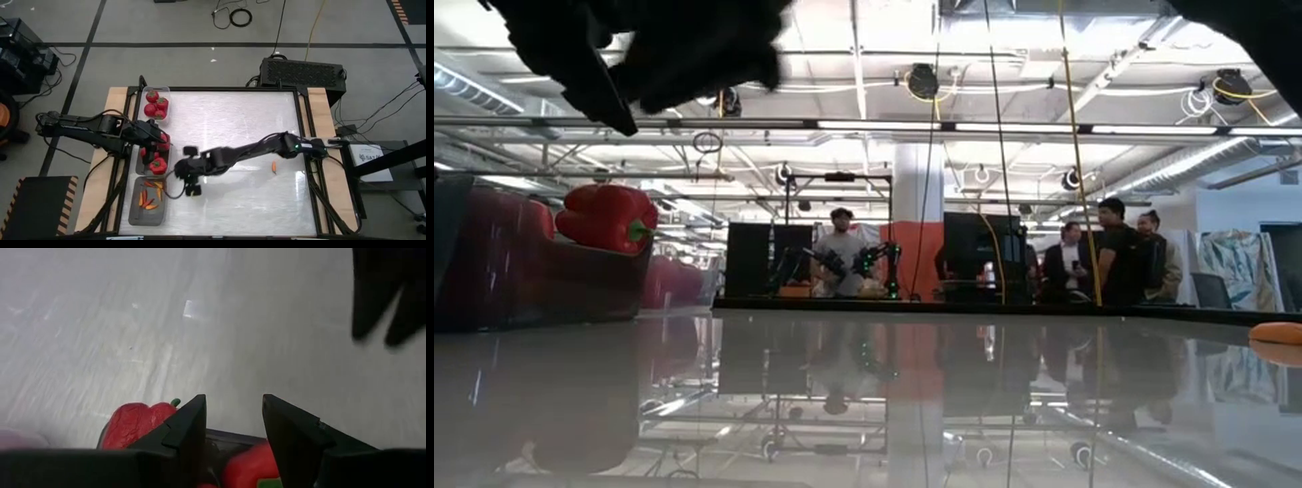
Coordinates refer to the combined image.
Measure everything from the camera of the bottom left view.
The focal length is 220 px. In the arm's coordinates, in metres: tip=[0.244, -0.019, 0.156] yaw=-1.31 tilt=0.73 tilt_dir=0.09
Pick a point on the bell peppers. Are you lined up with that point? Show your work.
Bell peppers: pixel (136, 422)
Where the gripper would land if it went straight down: (204, 434)
Error right in the image ≈ -0.057 m
Error up in the image ≈ -0.003 m
Image right, in the arm's axes = (cos(yaw), sin(yaw)) = (cos(-1.31), sin(-1.31)) = (0.258, -0.966)
Image up, in the arm's axes = (-sin(yaw), cos(yaw)) = (0.966, 0.258)
Move = error right × image right + error up × image up = -0.057 × (0.258, -0.966) + (-0.003) × (0.966, 0.258) = (-0.018, 0.054) m
Goal = tip + move = (0.244, -0.019) + (-0.018, 0.054) = (0.226, 0.035) m
Distance to move = √((-0.018)² + 0.054²) = 0.057 m
Lined up (within 0.02 m)? 0.057 ≥ 0.02, so no
